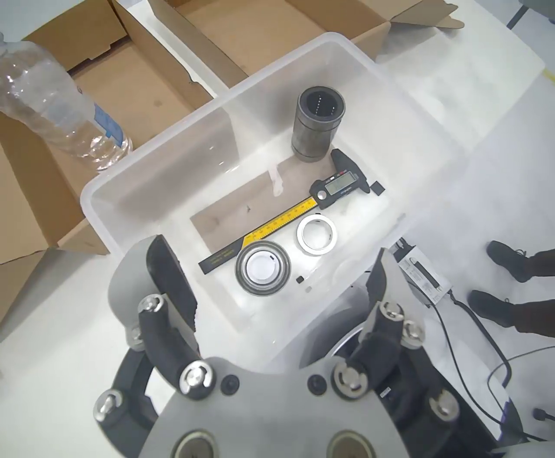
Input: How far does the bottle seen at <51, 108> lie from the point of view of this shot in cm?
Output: 16
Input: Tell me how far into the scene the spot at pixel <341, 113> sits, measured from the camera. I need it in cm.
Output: 21
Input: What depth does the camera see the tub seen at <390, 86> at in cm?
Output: 19
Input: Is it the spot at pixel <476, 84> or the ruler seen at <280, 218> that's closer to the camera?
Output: ruler seen at <280, 218>
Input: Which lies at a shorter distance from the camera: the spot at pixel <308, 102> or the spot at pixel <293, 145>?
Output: spot at pixel <308, 102>
